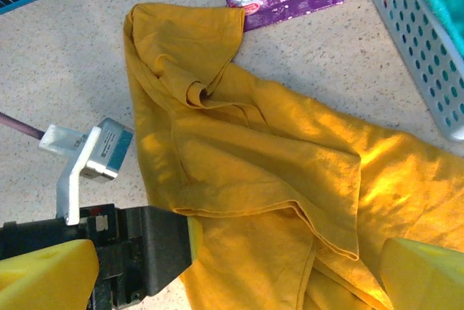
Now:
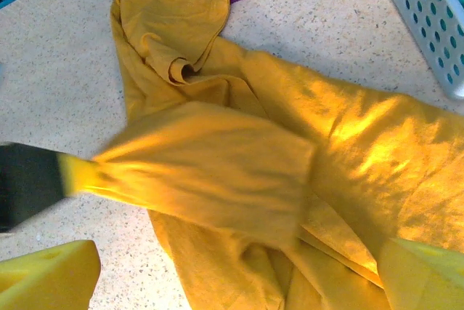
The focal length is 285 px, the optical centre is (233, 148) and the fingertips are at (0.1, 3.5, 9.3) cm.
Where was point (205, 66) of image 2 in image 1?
[217, 90]
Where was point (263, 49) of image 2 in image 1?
[273, 78]
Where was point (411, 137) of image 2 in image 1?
[413, 173]
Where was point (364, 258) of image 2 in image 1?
[371, 286]
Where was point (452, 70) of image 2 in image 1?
[451, 115]
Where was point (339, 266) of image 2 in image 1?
[346, 293]
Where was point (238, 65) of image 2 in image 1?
[250, 93]
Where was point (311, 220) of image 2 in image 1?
[320, 248]
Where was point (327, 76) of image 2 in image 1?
[334, 110]
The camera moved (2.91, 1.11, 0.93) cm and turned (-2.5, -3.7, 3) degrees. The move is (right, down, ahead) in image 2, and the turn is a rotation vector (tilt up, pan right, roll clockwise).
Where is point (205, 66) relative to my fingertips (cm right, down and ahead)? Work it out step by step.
Same point in image 1: (217, 90)
Lens distortion: small
Without the rotation = (217, 90) rotated by (2.5, 3.7, -3) degrees = (232, 77)
Shift in x = 232 - 205 = 27 px
Pixels from centre = 232 - 233 = -1 px
Depth = (focal length * move right - pixels from centre * move ahead) / shift = (285 * 2.91 - (-1) * 0.93) / 27 = (829.35 - (-0.93)) / 27 = 830.28 / 27 = 30.8 cm
Right of the camera = (x - centre x) * depth / focal length = (205 - 233) * 30.8 / 285 = -3.0 cm
Down from the camera = (y - centre y) * depth / focal length = (66 - 148) * 30.8 / 285 = -8.9 cm
Offset = (right, down, depth) - fingertips = (-3.0, -8.9, 30.8) - (0.1, 3.5, 9.3) = (-3.1, -12.4, 21.5) cm
Between the fingers? no
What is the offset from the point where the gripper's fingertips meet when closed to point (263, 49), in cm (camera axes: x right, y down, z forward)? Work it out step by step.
Same point in image 1: (273, 78)
Lens distortion: small
Without the rotation = (273, 78) rotated by (2.5, 3.7, -3) degrees = (288, 61)
Shift in x = 288 - 263 = 25 px
Pixels from centre = 288 - 233 = 55 px
Depth = (focal length * move right - pixels from centre * move ahead) / shift = (285 * 2.91 - 55 * 0.93) / 25 = (829.35 - 51.15) / 25 = 778.2 / 25 = 31.1 cm
Right of the camera = (x - centre x) * depth / focal length = (263 - 233) * 31.1 / 285 = 3.3 cm
Down from the camera = (y - centre y) * depth / focal length = (49 - 148) * 31.1 / 285 = -10.8 cm
Offset = (right, down, depth) - fingertips = (3.3, -10.8, 31.1) - (0.1, 3.5, 9.3) = (3.2, -14.3, 21.8) cm
Between the fingers? no
